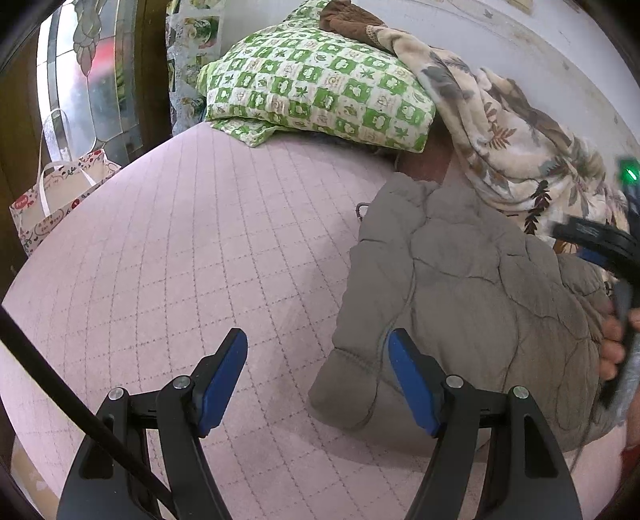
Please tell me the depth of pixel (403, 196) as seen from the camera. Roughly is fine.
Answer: 0.26 meters
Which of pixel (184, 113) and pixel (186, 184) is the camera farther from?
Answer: Pixel (184, 113)
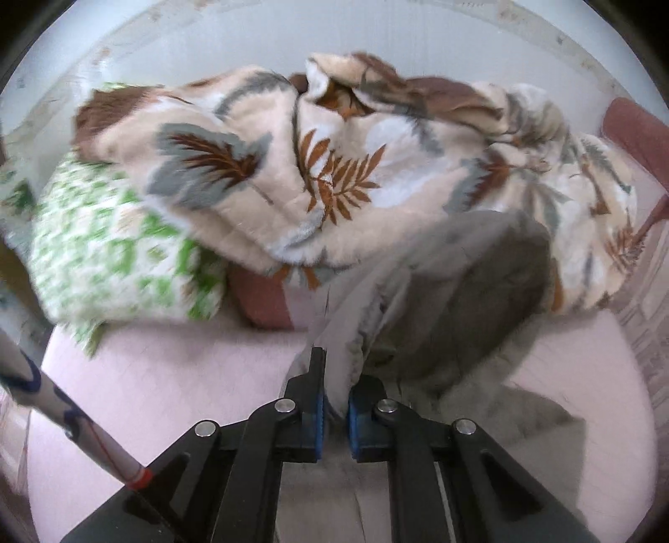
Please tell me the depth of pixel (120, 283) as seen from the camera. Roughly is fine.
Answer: 0.22 meters
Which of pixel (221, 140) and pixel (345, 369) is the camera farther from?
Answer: Pixel (221, 140)
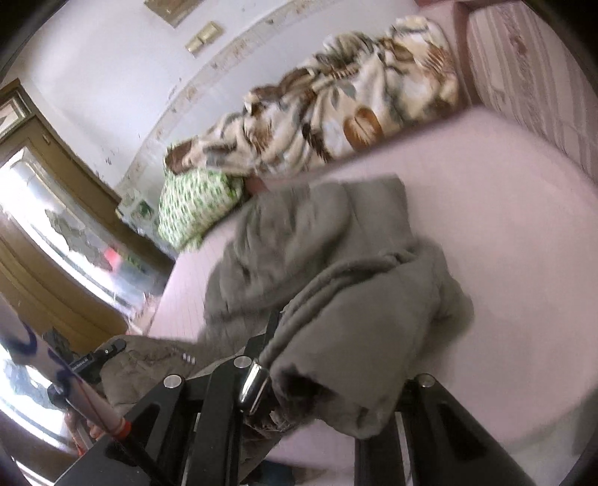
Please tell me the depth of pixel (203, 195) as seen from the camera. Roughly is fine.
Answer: 0.74 meters
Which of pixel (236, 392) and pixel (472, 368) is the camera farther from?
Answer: Pixel (472, 368)
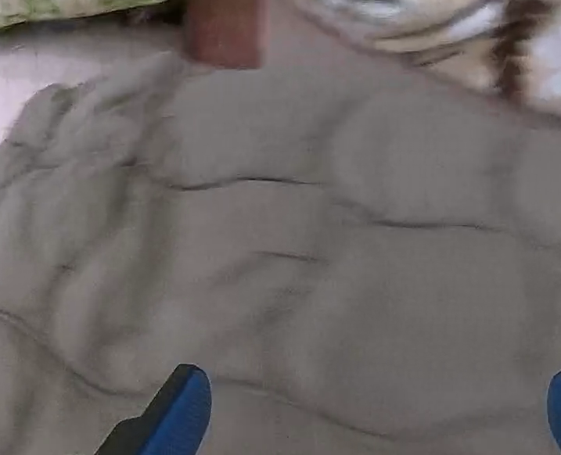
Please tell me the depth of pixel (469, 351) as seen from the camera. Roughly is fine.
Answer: 0.16 meters
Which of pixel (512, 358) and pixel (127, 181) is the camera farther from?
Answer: Pixel (127, 181)
